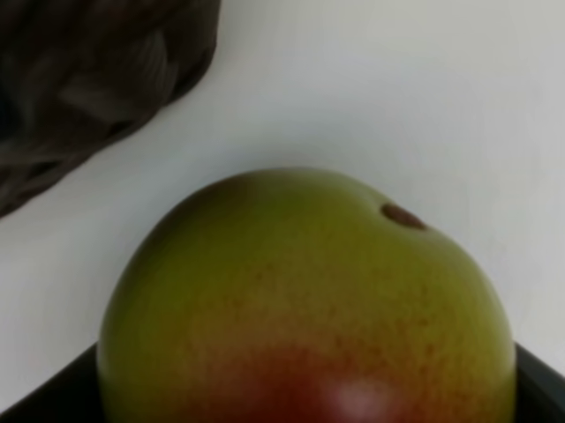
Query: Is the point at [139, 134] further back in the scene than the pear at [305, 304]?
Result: yes
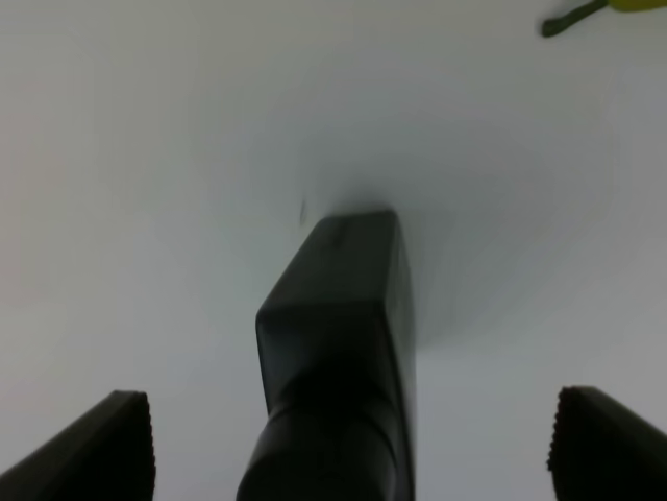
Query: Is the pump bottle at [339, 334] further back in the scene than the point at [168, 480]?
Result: no
